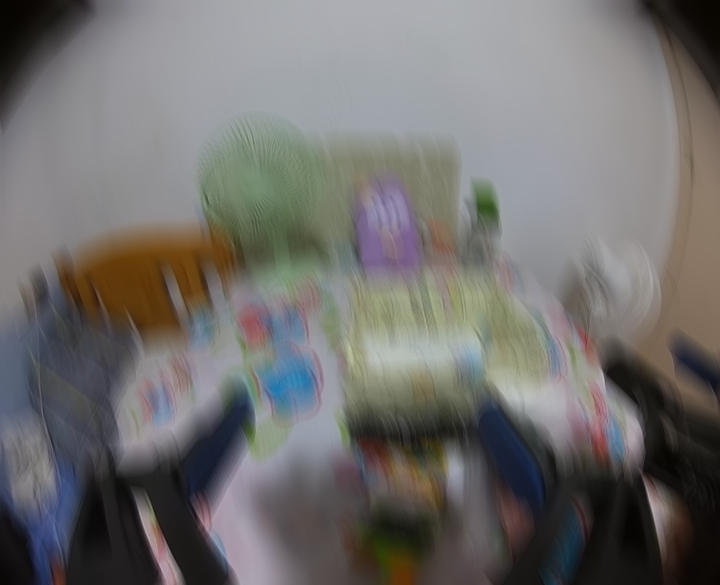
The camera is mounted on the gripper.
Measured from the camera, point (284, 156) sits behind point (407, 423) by 0.163 meters.
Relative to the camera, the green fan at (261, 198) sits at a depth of 0.407 meters.
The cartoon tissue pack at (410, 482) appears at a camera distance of 0.174 meters.
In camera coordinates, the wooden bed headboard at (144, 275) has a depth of 0.667 meters.
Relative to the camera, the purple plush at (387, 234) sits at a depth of 0.557 meters.
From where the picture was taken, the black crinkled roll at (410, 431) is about 0.218 meters away.
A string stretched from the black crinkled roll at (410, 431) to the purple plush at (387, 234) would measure 0.430 meters.
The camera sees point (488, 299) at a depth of 0.348 meters.
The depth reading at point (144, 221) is 0.607 meters.
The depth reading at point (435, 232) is 0.600 meters.
